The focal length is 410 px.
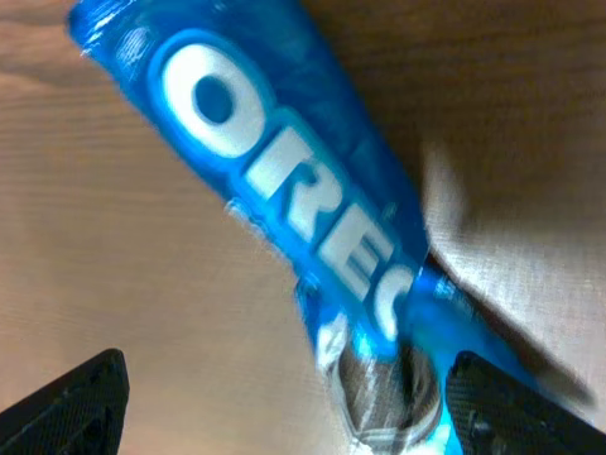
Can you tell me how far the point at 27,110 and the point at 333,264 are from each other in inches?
5.38

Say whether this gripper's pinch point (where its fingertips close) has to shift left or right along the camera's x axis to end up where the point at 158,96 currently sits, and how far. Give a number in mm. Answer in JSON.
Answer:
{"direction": "left", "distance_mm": 27}

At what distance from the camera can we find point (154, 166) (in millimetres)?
141

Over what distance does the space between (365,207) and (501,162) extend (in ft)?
0.142

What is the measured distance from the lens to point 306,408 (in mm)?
162

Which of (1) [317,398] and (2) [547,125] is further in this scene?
(1) [317,398]

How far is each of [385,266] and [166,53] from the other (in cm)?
6.7

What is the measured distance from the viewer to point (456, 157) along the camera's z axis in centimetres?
11.2

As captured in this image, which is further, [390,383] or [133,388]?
[133,388]

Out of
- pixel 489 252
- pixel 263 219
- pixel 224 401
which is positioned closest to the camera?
pixel 263 219

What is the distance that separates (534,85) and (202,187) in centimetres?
10.0

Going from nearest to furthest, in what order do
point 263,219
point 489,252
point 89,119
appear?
point 263,219 → point 489,252 → point 89,119

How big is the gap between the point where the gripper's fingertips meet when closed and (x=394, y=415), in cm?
3.5

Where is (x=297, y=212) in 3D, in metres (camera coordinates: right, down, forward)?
(-0.001, -0.003, 0.089)

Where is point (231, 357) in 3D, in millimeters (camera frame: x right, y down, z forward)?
(-29, 52, 164)

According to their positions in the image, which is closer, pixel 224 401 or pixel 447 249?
pixel 447 249

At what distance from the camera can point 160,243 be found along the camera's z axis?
153 mm

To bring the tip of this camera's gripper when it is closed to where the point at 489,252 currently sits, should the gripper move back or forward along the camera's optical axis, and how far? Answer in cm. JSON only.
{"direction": "forward", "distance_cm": 2.4}

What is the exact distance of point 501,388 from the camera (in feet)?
0.249

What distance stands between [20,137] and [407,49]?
146 millimetres

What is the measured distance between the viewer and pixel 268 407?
168 mm

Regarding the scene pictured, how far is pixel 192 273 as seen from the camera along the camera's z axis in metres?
0.154

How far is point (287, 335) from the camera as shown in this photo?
0.151 m

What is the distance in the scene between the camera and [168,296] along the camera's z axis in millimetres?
162

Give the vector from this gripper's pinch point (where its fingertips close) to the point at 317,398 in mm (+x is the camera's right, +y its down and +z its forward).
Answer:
(11, 32, 63)

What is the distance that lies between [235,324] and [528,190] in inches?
4.24

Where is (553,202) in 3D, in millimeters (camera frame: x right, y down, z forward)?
(65, -6, 109)
